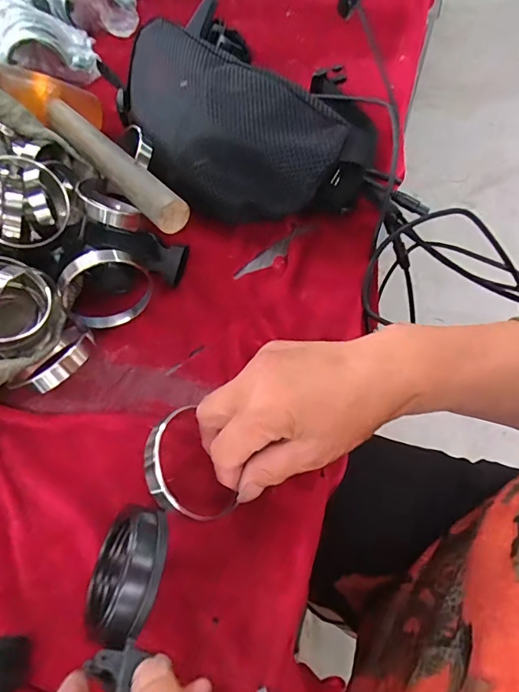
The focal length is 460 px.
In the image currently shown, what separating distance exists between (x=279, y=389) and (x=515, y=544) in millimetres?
133

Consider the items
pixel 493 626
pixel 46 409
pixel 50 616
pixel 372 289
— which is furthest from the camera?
pixel 372 289

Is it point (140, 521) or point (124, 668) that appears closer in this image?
point (124, 668)

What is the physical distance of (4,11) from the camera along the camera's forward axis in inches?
23.42

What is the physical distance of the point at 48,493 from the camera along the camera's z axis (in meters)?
0.319

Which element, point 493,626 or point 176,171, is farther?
point 176,171

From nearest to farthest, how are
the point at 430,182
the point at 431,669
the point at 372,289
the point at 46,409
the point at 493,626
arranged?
the point at 493,626 → the point at 431,669 → the point at 46,409 → the point at 372,289 → the point at 430,182

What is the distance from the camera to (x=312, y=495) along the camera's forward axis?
1.006 feet

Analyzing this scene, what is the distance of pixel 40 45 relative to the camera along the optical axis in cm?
55.2

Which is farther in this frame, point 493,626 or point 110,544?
point 110,544

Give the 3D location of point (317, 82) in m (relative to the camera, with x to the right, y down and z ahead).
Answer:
(0.062, -0.283, 0.498)

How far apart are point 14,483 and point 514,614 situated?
12.18 inches

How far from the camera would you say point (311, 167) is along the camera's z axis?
37.4 cm

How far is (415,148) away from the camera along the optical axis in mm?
1685

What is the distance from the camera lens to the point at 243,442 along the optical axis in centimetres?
26.0

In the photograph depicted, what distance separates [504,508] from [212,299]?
0.263 m

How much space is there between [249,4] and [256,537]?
0.796m

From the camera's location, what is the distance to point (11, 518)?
31.5 centimetres

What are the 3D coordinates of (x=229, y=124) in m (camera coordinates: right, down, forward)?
(-0.026, -0.191, 0.401)

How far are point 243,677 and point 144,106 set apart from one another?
18.65 inches

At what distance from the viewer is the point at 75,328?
0.373 m

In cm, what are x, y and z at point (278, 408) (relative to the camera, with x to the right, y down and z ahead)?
(1.0, 3.4, 25.1)

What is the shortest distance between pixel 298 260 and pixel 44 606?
31.3 centimetres
